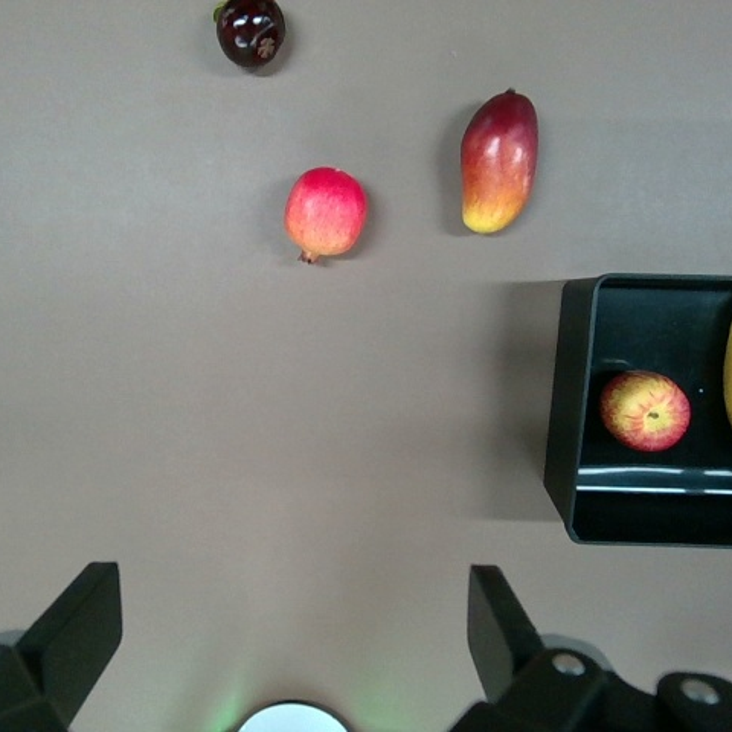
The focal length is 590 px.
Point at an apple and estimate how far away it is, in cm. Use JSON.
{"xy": [647, 412], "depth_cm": 54.2}
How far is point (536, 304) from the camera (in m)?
0.593
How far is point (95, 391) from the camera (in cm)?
62.9
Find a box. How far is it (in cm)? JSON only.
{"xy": [700, 491], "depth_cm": 62.5}
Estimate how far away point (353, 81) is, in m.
0.557
